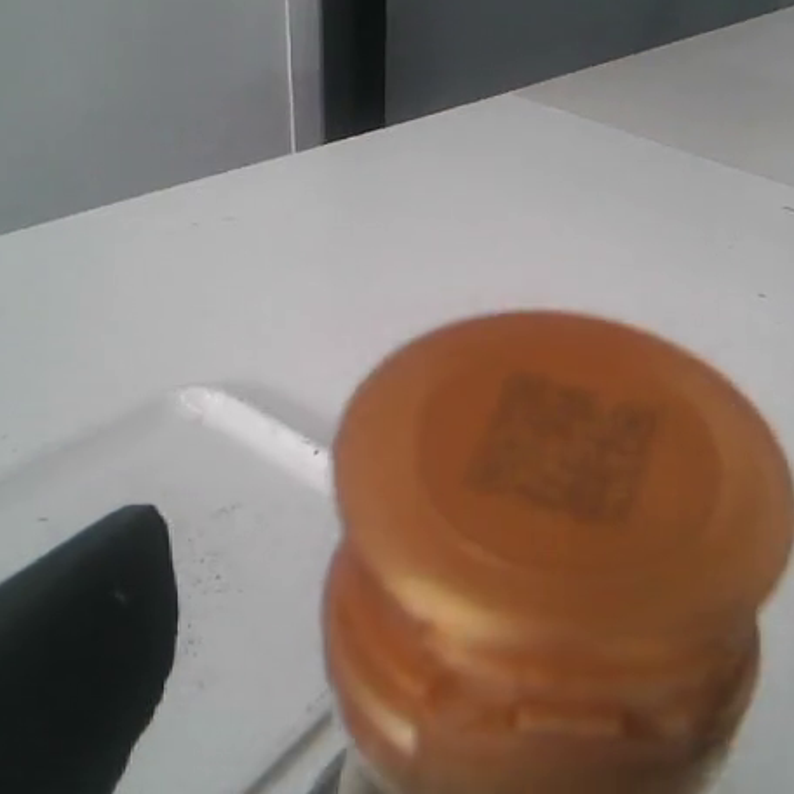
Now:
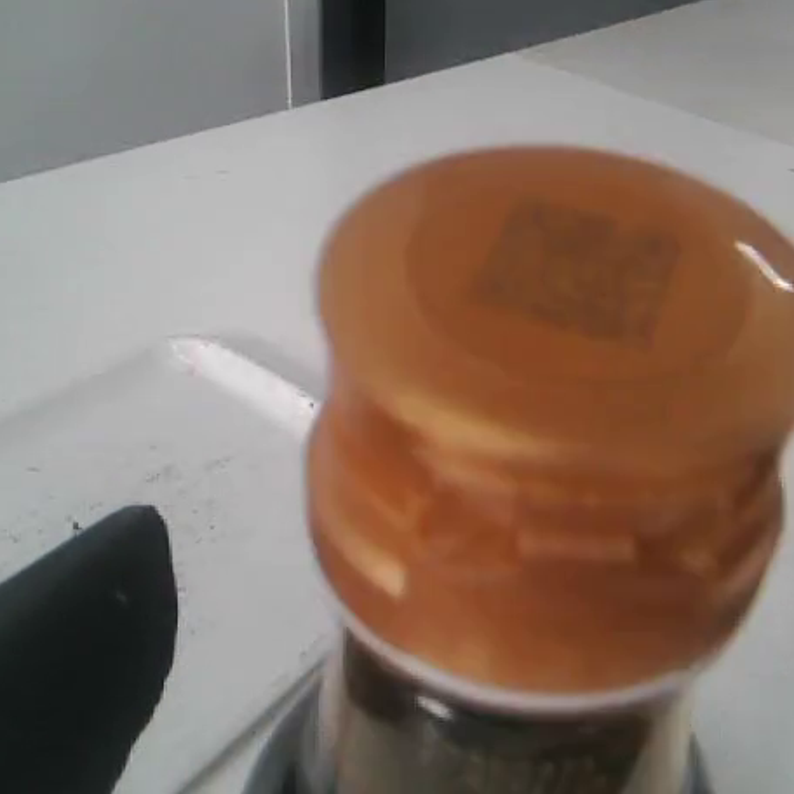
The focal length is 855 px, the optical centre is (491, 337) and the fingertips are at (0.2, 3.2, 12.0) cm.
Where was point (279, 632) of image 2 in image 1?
[285, 684]
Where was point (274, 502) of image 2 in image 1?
[280, 551]
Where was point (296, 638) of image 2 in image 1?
[302, 689]
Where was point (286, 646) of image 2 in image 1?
[293, 699]
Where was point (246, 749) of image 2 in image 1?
out of view
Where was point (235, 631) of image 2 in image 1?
[242, 682]
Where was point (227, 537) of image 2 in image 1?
[234, 588]
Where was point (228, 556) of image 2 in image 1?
[235, 606]
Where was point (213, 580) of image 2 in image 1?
[220, 633]
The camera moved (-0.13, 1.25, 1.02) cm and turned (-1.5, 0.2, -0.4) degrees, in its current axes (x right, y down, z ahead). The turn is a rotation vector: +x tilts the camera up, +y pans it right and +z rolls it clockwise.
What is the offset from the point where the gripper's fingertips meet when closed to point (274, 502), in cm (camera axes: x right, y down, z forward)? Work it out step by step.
Match in image 1: (280, 551)
Lens distortion: small
Without the rotation = (280, 551) rotated by (1.5, -0.2, 0.4) degrees = (277, 526)
Parallax in y = 526 - 502 = 24 px
Pixels from centre = 526 - 337 = 189 px
Depth = (focal length * move down - pixels from centre * move ahead) / parallax = (855 * 1.25 - 189 * 1.02) / 24 = (1068.75 - 192.78) / 24 = 875.97 / 24 = 36.5 cm
Right of the camera = (x - centre x) * depth / focal length = (274 - 491) * 36.5 / 855 = -9.3 cm
Down from the camera = (y - centre y) * depth / focal length = (502 - 337) * 36.5 / 855 = 7.0 cm
From the fingertips = (right, down, depth) - fingertips = (-9.3, 7.0, 36.5) - (0.2, 3.2, 12.0) = (-9.5, 3.8, 24.5) cm
Is that point where the fingertips would close? no
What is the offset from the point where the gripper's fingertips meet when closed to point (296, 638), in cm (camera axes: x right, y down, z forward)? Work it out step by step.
Match in image 1: (302, 689)
Lens distortion: small
Without the rotation = (302, 689) rotated by (1.5, -0.2, 0.4) degrees = (298, 662)
Parallax in y = 662 - 638 = 24 px
Pixels from centre = 662 - 337 = 325 px
Depth = (focal length * move down - pixels from centre * move ahead) / parallax = (855 * 1.25 - 325 * 1.02) / 24 = (1068.75 - 331.5) / 24 = 737.25 / 24 = 30.7 cm
Right of the camera = (x - centre x) * depth / focal length = (296 - 491) * 30.7 / 855 = -7.0 cm
Down from the camera = (y - centre y) * depth / focal length = (638 - 337) * 30.7 / 855 = 10.8 cm
From the fingertips = (right, down, depth) - fingertips = (-7.0, 10.8, 30.7) - (0.2, 3.2, 12.0) = (-7.2, 7.6, 18.7) cm
Is that point where the fingertips would close? no
